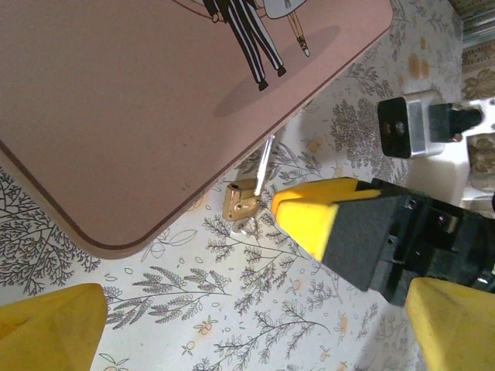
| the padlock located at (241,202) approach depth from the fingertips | 5 inches |
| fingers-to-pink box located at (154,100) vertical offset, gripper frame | 2 inches up |
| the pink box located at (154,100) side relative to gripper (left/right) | left |
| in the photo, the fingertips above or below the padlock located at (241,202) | below |
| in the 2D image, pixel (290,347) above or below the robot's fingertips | below |
